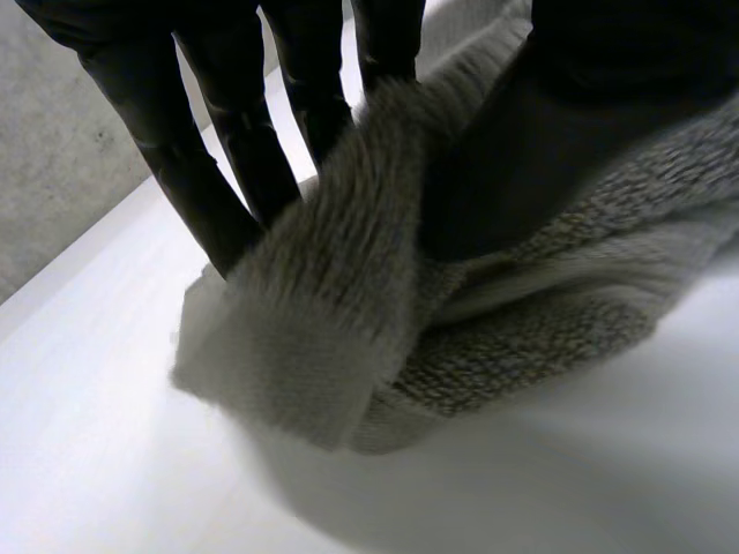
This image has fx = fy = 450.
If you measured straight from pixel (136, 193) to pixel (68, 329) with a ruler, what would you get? about 30.7 centimetres
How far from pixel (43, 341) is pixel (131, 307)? about 9.3 centimetres
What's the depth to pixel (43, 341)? about 34.8 centimetres
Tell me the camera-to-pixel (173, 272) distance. about 33.2 centimetres
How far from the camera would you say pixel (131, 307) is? about 31.9 centimetres
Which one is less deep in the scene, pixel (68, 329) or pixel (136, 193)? pixel (68, 329)
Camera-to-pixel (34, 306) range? about 43.2 centimetres
